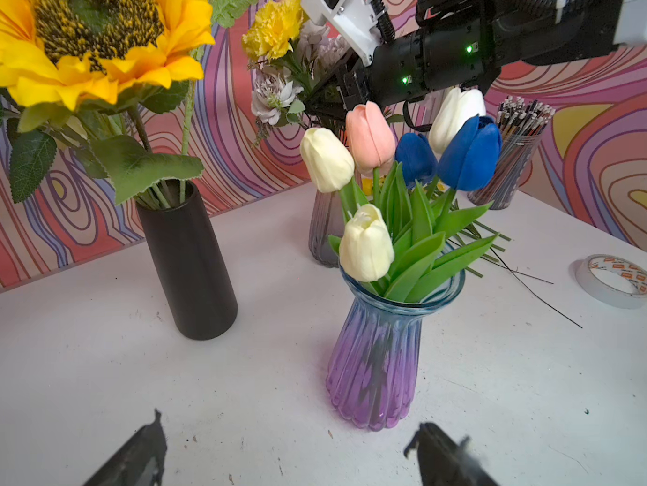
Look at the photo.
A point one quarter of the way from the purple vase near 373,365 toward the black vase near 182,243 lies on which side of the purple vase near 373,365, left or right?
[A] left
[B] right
A
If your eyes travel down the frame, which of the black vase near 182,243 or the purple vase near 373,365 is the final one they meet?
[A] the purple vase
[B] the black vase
A
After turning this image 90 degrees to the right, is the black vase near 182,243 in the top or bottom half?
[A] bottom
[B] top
B
